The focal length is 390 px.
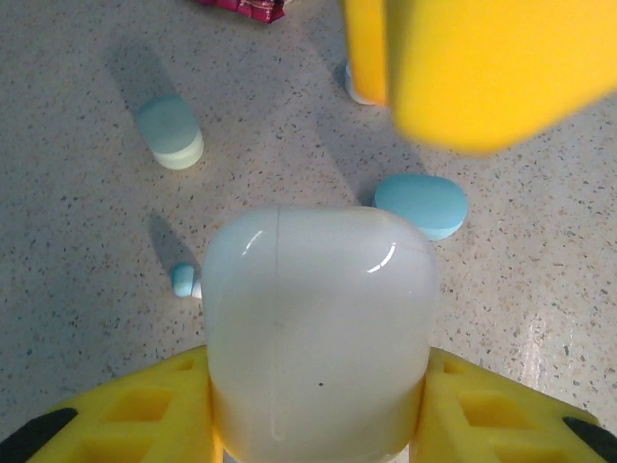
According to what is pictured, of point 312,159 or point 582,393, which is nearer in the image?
point 582,393

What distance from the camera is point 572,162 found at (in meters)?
0.28

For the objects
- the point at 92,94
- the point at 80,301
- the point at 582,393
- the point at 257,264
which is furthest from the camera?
the point at 92,94

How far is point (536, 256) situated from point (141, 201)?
275mm

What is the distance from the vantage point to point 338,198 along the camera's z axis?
0.28 meters

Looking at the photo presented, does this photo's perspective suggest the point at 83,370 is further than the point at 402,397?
Yes

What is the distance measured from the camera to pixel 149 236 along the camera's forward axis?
26.8cm

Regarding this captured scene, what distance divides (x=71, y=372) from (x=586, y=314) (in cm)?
31.2

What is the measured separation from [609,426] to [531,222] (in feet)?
0.41

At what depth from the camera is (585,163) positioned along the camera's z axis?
11.07 inches

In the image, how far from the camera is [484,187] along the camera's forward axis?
10.85 inches

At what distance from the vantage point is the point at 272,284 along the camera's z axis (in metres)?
0.06

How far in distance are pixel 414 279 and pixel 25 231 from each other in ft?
0.99

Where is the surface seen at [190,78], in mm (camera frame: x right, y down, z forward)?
(-102, -133, 336)

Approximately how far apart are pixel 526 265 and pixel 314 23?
0.28 m

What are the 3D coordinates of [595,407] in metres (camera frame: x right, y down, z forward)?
(0.158, 0.097, 0.210)

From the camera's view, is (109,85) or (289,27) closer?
(109,85)

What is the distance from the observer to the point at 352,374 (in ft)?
0.22

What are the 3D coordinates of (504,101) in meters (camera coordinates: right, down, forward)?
(0.021, -0.014, 0.042)

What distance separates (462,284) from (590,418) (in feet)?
0.63

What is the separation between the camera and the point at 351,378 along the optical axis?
0.07 metres

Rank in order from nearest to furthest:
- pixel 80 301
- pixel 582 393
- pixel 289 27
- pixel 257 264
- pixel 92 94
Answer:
pixel 257 264 < pixel 582 393 < pixel 80 301 < pixel 92 94 < pixel 289 27

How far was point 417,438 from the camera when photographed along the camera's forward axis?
7.3 cm
